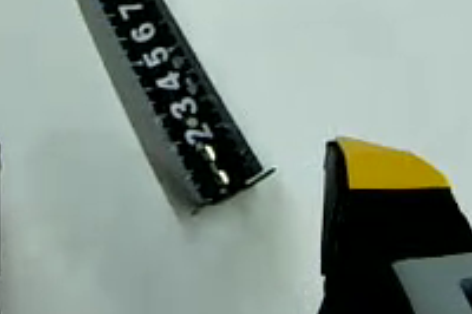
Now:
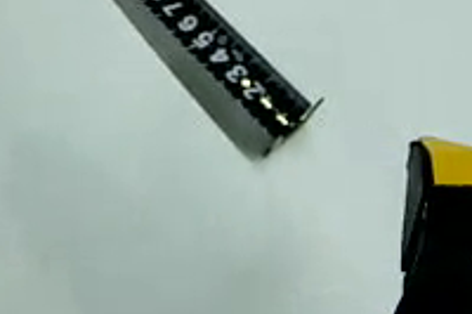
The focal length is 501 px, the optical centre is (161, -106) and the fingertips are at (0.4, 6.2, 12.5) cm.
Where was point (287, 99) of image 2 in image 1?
[236, 153]
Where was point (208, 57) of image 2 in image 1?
[155, 81]
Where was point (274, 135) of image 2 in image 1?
[206, 197]
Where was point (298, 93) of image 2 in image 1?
[250, 150]
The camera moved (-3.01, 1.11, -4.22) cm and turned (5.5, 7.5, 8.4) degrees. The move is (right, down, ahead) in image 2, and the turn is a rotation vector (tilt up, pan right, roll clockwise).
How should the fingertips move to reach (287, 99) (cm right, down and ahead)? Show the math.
Same point in image 1: (236, 153)
Lens distortion: significant, but it mostly cancels in the depth
Without the rotation = (236, 153) rotated by (-5.5, -7.5, -8.4) degrees = (214, 202)
Parallax in y = 202 − 99 = 103 px
Pixels from centre = 202 − (-106) = 308 px
Depth = (focal length × move down − pixels from centre × move ahead) ÷ parallax = (501 × 1.11 − 308 × (-4.22)) ÷ 103 = (556.11 − (-1299.76)) ÷ 103 = 1855.87 ÷ 103 = 18.0 cm
Right of the camera ≈ 5.0 cm
Down from the camera ≈ 8.0 cm
From the fingertips = (right, down, depth) − fingertips = (5.0, 8.0, 18.0) − (0.4, 6.2, 12.5) = (4.6, 1.8, 5.5) cm
Between the fingers? no
